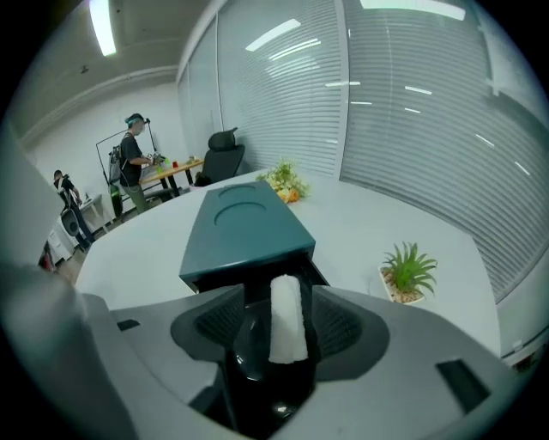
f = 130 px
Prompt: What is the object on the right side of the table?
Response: A green plant in a white pot

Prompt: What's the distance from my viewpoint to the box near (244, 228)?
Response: It's 168 millimeters away.

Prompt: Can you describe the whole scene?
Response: A gripper is in the foreground, with a white roll in front of a dark teal box on a white table that also holds two plants. Behind the table are glass panels with blinds and a dark office chair. On the left, two people stand in the background, one of them near a desk with a wooden-looking top.

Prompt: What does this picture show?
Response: A wide-angle view from a gripper over a white table, with a dark teal box, a white roll and two plants in front of glass panels with blinds.

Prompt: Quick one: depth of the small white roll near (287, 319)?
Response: Looks like 101 millimeters.

